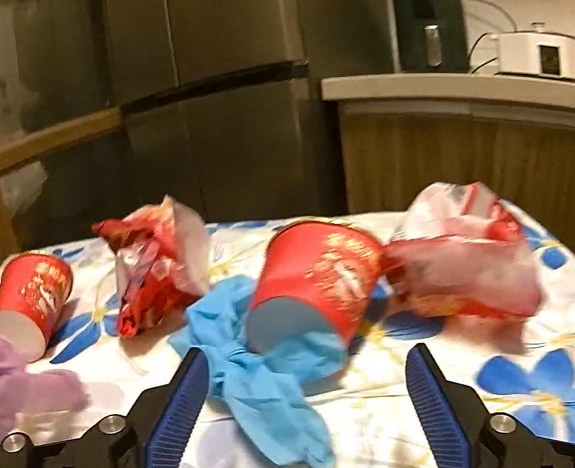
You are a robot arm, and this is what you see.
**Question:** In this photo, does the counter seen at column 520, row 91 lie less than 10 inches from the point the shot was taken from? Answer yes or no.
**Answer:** no

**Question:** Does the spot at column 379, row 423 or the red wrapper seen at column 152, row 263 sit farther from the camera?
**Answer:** red wrapper seen at column 152, row 263

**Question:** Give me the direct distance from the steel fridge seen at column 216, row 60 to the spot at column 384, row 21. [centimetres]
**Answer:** 66.4

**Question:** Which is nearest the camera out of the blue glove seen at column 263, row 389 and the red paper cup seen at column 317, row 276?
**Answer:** blue glove

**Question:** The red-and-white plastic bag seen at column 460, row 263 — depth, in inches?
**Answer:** 7.0

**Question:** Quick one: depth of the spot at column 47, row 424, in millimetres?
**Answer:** 160

